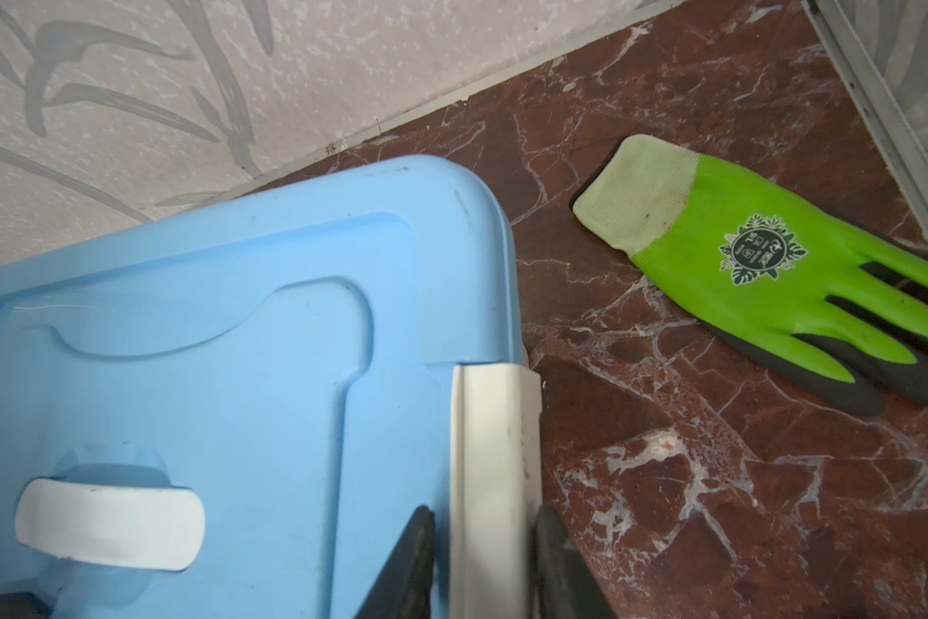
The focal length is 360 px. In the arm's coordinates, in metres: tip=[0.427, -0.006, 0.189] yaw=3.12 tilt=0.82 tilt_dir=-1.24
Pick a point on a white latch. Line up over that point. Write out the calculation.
White latch: at (493, 438)
Spot straight below the gripper: (475, 522)
Gap right in the picture ≈ 0.007 m
Gap up in the picture ≈ 0.020 m
Picture right, in the arm's axes = (cos(yaw), sin(yaw)) = (cos(3.12), sin(3.12)) = (-1.000, 0.022)
Picture up, in the arm's axes = (-sin(yaw), cos(yaw)) = (-0.022, -1.000)
Move = gap right · picture right + gap up · picture up = 0.007 · (-1.000, 0.022) + 0.020 · (-0.022, -1.000) = (-0.007, -0.020) m
Target = tip + move = (0.427, -0.006) + (-0.007, -0.020) = (0.420, -0.026) m
Distance to move = √((-0.007)² + (-0.020)²) = 0.021 m
Lined up before the move (within 0.02 m)? 0.021 ≥ 0.02, so no
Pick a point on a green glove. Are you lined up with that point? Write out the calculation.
Green glove: at (754, 263)
Spot straight below the gripper: (475, 522)
Gap right in the picture ≈ 0.132 m
Gap up in the picture ≈ 0.118 m
Picture right, in the arm's axes = (cos(yaw), sin(yaw)) = (cos(3.12), sin(3.12)) = (-1.000, 0.022)
Picture up, in the arm's axes = (-sin(yaw), cos(yaw)) = (-0.022, -1.000)
Move = gap right · picture right + gap up · picture up = 0.132 · (-1.000, 0.022) + 0.118 · (-0.022, -1.000) = (-0.135, -0.115) m
Target = tip + move = (0.427, -0.006) + (-0.135, -0.115) = (0.292, -0.121) m
Distance to move = √((-0.135)² + (-0.115)²) = 0.177 m
Lined up (within 0.02 m)? 0.177 ≥ 0.02, so no
